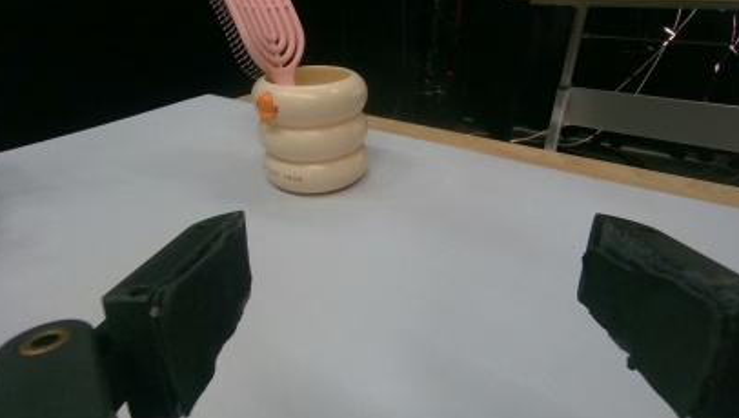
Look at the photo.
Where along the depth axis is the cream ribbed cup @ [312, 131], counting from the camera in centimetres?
33 cm or so.
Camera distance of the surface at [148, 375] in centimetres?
About 6 cm.
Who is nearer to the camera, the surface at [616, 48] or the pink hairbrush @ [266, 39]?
The pink hairbrush @ [266, 39], by the look of it.
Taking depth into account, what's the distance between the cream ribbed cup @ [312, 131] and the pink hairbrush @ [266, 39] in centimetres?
It comes to 9 cm.
